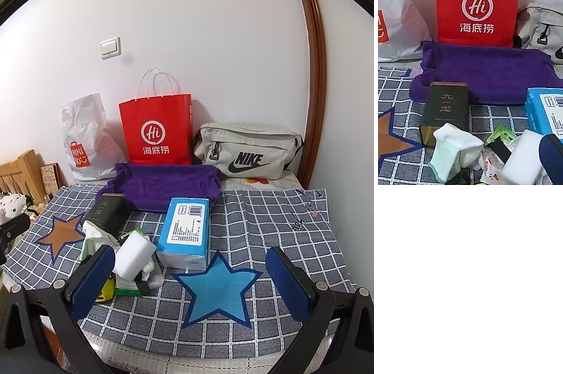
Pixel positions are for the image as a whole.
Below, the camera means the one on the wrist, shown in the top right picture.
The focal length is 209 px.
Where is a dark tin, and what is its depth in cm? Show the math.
Location: (445, 112)
Opposite edges: (422, 115), (468, 115)
Apparent size = 468 - 422 = 46 px
Physical size ≈ 7.8 cm
Depth = focal length · physical size / apparent size = 209 · 7.8 / 46 = 35.4 cm
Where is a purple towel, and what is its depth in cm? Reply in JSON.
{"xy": [490, 74], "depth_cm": 54.4}
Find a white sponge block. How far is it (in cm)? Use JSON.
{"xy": [523, 167], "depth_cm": 25.8}
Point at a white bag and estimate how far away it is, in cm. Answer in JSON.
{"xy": [378, 10], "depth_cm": 47.1}
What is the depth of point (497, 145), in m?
0.324
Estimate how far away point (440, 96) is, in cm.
38.6
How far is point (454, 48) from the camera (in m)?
0.605
